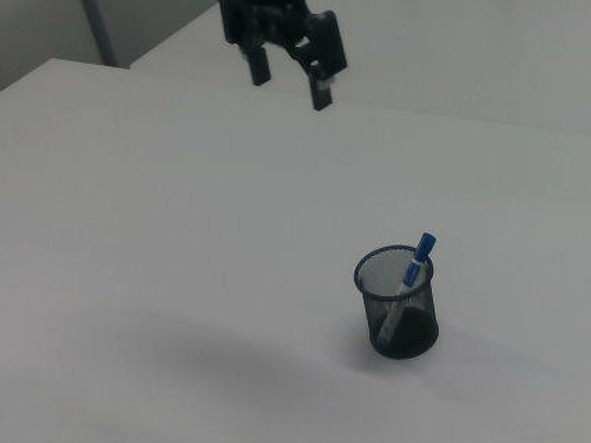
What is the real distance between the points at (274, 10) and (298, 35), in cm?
3.2
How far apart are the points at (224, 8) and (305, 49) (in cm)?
10.7
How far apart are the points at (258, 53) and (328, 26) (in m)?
0.126
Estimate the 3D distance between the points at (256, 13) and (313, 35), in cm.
7.9
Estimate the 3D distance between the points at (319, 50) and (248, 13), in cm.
9.8
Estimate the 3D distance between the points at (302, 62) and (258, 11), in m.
0.067
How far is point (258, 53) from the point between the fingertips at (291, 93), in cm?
5.5
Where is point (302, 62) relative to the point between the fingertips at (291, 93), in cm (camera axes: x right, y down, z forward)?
1.7, -2.5, -6.0
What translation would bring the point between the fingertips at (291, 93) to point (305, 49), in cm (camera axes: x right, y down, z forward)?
2.0, -3.8, -6.3
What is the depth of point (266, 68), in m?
0.889
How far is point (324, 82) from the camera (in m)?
0.820
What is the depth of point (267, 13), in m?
0.805
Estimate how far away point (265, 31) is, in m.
0.823
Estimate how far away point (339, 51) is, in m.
0.793
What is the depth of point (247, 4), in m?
0.776
